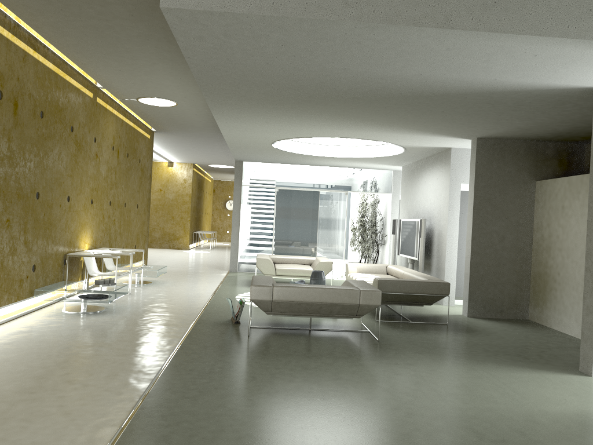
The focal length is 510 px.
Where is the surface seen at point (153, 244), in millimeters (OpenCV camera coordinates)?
(-5418, 843, 19413)

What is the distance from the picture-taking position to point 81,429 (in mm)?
3054

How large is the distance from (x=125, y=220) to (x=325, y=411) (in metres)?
7.89

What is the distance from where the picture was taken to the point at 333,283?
11126 millimetres

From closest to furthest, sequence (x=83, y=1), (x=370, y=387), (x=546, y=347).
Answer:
(x=370, y=387) < (x=83, y=1) < (x=546, y=347)

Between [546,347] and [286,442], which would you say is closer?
[286,442]

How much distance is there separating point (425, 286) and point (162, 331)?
3529mm

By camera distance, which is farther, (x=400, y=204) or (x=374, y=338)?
(x=400, y=204)

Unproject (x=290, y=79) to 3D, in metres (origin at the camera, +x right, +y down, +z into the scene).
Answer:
(-0.05, -1.42, 5.07)

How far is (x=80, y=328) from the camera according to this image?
5632mm

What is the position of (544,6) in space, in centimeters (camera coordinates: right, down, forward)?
(176, -153, 364)

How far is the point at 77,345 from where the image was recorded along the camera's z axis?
16.2ft

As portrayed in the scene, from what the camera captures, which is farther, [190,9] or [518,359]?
[518,359]

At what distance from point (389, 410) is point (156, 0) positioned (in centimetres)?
412

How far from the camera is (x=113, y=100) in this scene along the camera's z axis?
919 centimetres

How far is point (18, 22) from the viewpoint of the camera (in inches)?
222

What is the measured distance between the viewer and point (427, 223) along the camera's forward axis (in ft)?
32.2

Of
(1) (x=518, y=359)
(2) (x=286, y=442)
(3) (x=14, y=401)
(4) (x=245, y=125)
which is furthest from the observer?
(4) (x=245, y=125)

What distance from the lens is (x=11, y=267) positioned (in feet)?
18.9

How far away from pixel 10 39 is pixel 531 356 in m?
6.51

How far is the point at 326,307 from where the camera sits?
579 centimetres

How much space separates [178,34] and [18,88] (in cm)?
279

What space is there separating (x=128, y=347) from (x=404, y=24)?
3.78 metres
